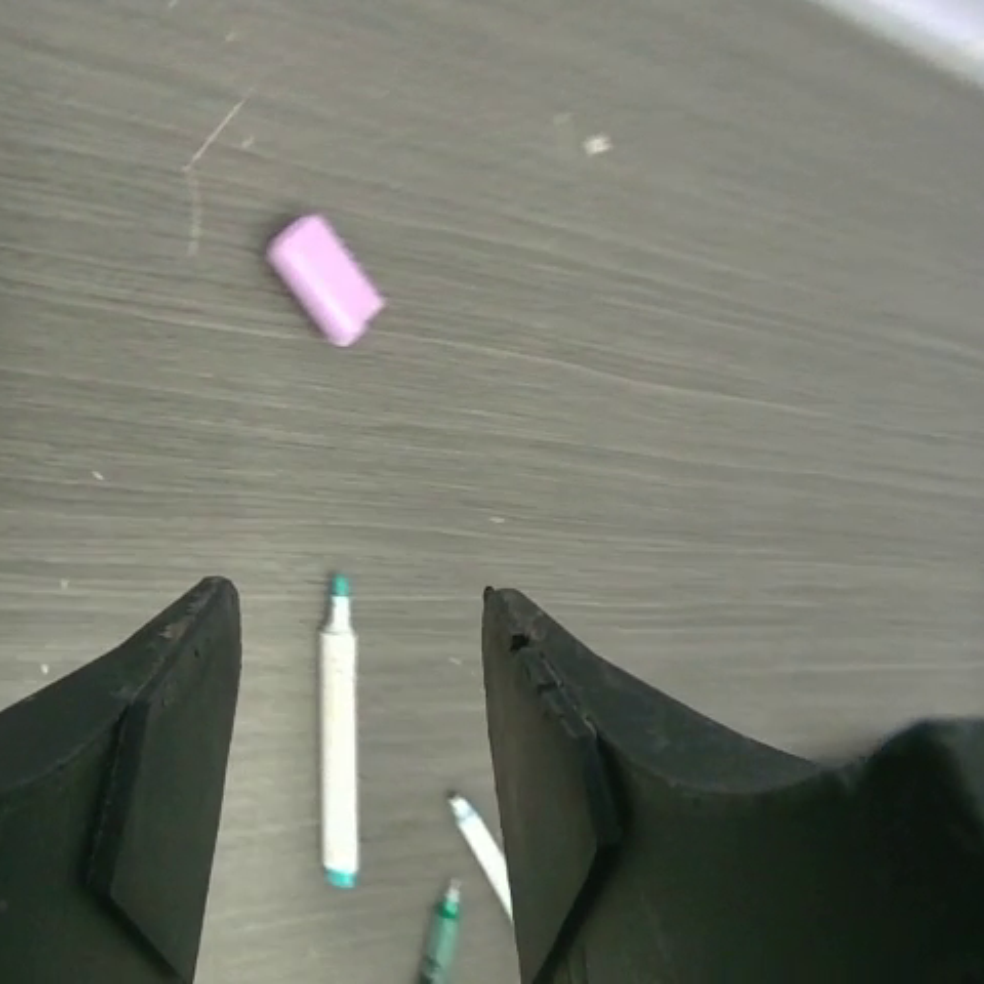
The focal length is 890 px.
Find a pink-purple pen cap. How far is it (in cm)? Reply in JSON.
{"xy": [316, 265], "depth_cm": 29.6}
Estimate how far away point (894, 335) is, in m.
0.457
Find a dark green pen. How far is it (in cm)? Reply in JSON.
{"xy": [441, 933], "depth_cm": 34.4}
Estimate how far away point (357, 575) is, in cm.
32.6
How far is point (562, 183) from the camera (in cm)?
35.9
